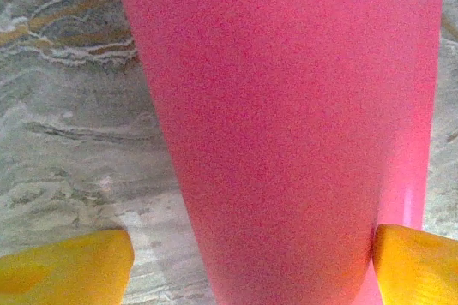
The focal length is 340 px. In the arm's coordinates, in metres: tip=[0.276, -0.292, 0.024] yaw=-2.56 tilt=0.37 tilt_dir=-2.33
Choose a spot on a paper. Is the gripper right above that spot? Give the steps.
Paper: at (282, 101)
Where the gripper would land: (248, 245)
Gap right in the image ≈ 0.006 m
Gap up in the image ≈ 0.042 m
Image right, in the arm's axes = (cos(yaw), sin(yaw)) = (cos(-2.56), sin(-2.56)) = (-0.836, -0.549)
Image up, in the arm's axes = (-sin(yaw), cos(yaw)) = (0.549, -0.836)
Move = gap right × image right + gap up × image up = 0.006 × (-0.836, -0.549) + 0.042 × (0.549, -0.836) = (0.018, -0.038) m
New position = tip + move = (0.276, -0.292) + (0.018, -0.038) = (0.294, -0.330) m
Length of the move = √(0.018² + (-0.038)²) = 0.042 m
Lined up (within 0.02 m)? 0.042 ≥ 0.02, so no
